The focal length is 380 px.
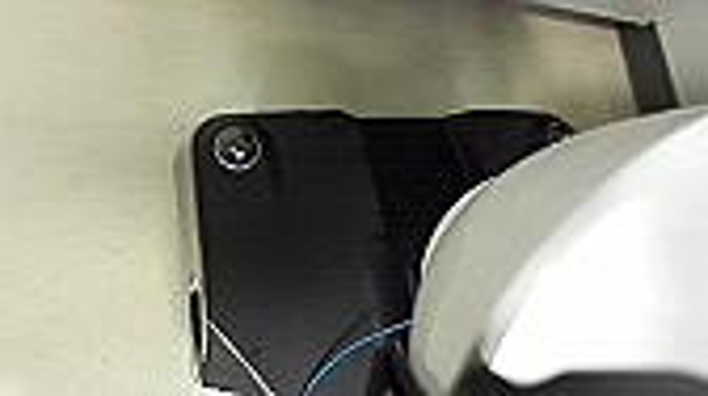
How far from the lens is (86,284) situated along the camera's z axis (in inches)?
25.08

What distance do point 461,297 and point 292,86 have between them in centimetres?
76.6

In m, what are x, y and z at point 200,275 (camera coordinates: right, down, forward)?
(-0.170, 0.086, 0.421)

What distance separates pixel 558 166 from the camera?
0.143m

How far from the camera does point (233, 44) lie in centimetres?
80.1

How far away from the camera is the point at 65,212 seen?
0.650 meters

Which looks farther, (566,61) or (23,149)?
(566,61)

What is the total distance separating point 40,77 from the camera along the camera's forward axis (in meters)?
0.678

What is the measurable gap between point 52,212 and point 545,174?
769mm

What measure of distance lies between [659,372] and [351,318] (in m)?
0.326

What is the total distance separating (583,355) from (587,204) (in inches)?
3.35

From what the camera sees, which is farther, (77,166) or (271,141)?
(77,166)

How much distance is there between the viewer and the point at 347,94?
87.1 centimetres

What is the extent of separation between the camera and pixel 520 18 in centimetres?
112.3

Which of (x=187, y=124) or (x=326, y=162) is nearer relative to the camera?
(x=326, y=162)

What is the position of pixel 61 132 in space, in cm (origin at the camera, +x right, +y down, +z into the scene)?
(-51.5, -11.5, 67.1)

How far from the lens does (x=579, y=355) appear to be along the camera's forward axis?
16.0 cm

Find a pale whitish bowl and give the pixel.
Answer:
(571, 254)
